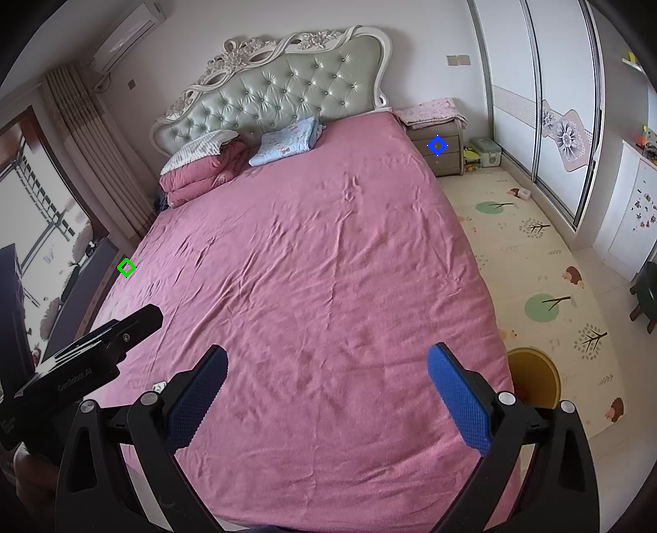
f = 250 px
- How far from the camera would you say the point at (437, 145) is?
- Somewhere near 1.47 m.
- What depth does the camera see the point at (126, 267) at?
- That's 1.34 m.
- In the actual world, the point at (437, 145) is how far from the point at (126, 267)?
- 2.32 m or so.
